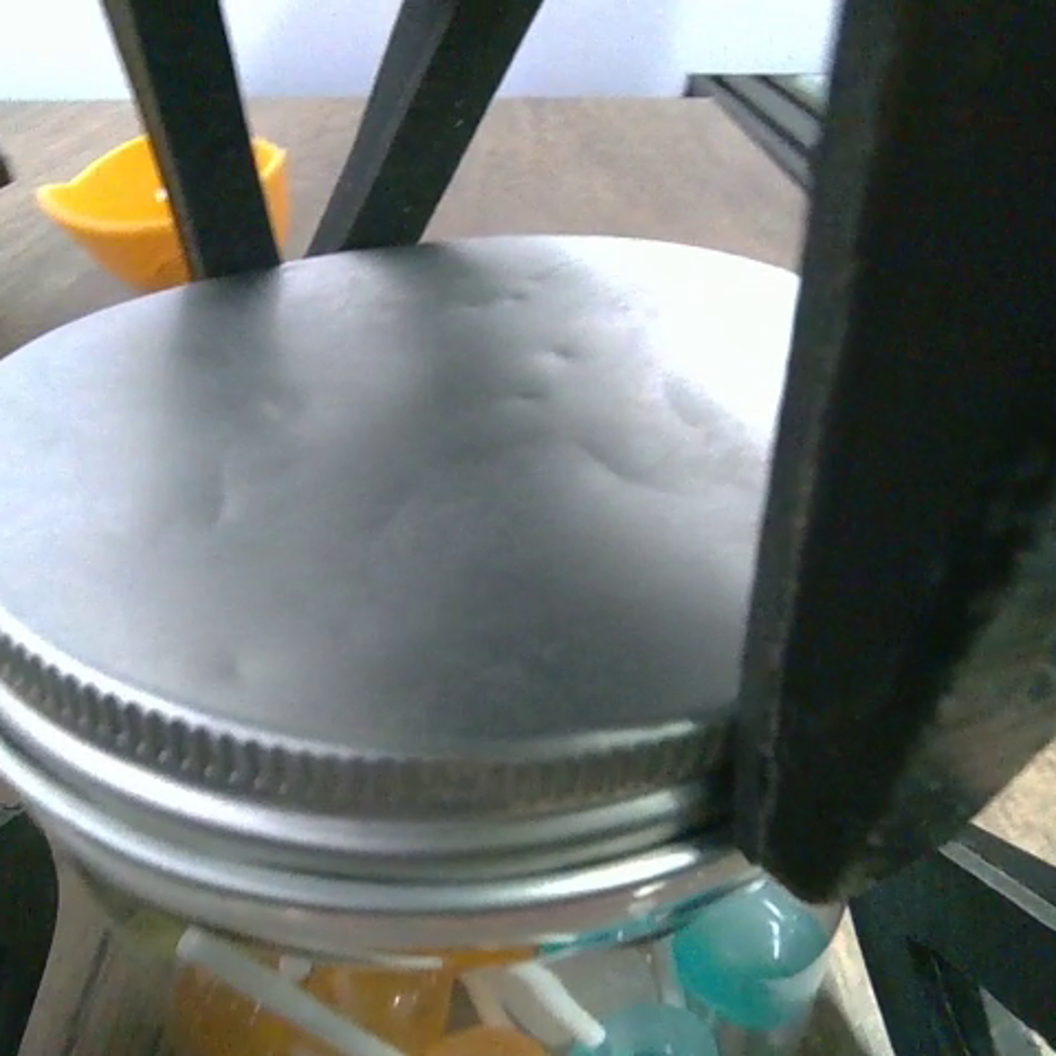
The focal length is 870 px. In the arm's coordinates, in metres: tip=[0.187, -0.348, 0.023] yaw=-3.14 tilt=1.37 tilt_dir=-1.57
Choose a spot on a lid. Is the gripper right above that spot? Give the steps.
Lid: at (346, 559)
Going straight down, the gripper lands at: (456, 849)
Offset right in the picture: about -0.007 m
Offset up in the picture: about -0.014 m (as if seen from straight overhead; perspective puts the point's pixel above the landing spot)
Picture right, in the arm's axes = (cos(yaw), sin(yaw)) = (cos(-3.14), sin(-3.14)) = (-1.000, -0.002)
Picture up, in the arm's axes = (-sin(yaw), cos(yaw)) = (0.002, -1.000)
Move = offset right * picture right + offset up * picture up = -0.007 * (-1.000, -0.002) + (-0.014) * (0.002, -1.000) = (0.007, 0.014) m
Goal = tip + move = (0.187, -0.348) + (0.007, 0.014) = (0.194, -0.334) m
Length of the move = sqrt(0.007^2 + 0.014^2) = 0.016 m
Lined up (within 0.02 m)? 0.016 < 0.02, so yes
